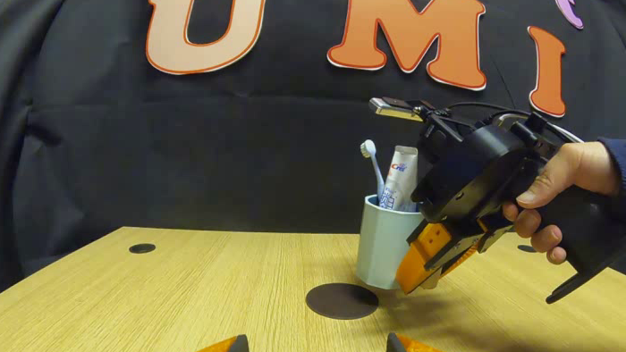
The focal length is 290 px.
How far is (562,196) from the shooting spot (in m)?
0.17

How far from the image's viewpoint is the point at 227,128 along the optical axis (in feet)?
1.89

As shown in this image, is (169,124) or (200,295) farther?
(169,124)

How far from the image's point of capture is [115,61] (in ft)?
1.70

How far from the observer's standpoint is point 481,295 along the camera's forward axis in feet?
1.16

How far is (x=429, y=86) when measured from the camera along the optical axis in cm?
57.5

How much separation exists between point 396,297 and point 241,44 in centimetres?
60.6

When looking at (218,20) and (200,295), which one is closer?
(200,295)

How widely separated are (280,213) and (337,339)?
0.39 m

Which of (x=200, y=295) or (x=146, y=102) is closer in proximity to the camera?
(x=200, y=295)

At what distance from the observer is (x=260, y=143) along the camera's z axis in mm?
587

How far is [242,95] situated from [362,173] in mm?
318

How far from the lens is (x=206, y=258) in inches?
18.38

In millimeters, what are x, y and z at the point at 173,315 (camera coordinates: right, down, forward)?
(-174, 186, 279)

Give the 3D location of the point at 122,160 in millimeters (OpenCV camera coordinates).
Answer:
(-449, -61, 574)

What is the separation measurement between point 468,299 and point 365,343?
0.654 feet

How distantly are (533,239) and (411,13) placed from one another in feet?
1.96

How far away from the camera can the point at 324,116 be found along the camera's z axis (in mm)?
581

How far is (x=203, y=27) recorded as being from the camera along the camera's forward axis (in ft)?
1.70

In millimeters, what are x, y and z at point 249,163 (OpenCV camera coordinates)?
(-134, -31, 595)

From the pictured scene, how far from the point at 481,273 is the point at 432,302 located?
170mm
